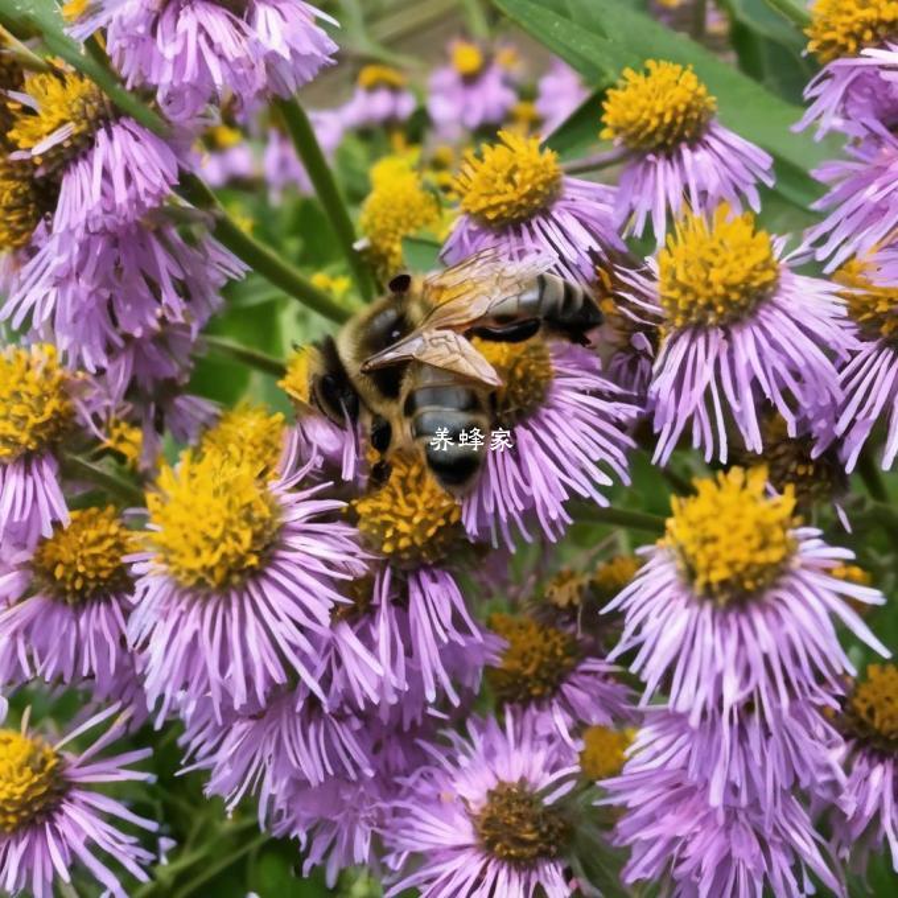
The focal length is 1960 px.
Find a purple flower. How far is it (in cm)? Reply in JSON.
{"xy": [234, 581], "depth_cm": 9.5}
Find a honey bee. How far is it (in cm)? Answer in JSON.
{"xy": [441, 355], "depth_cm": 9.6}
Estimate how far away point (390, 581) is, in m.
0.099
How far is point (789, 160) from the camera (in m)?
0.115
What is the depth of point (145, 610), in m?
0.096
